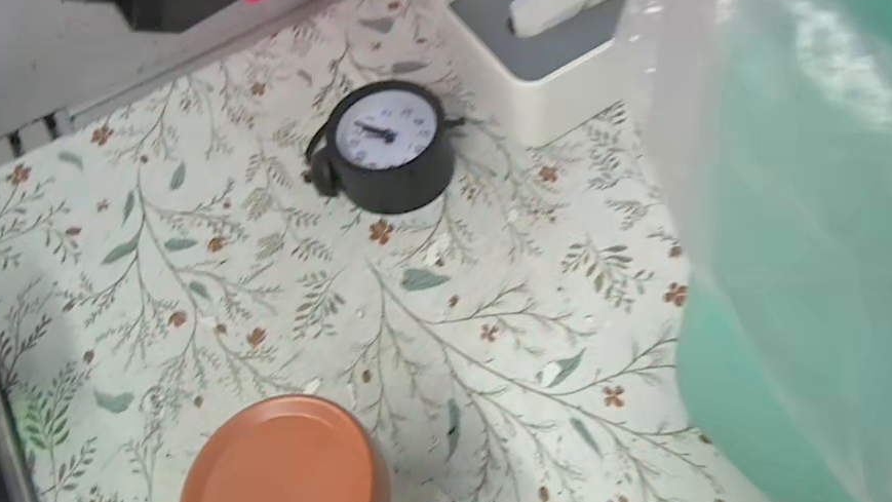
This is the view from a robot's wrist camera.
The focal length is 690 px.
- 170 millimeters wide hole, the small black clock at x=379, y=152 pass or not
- yes
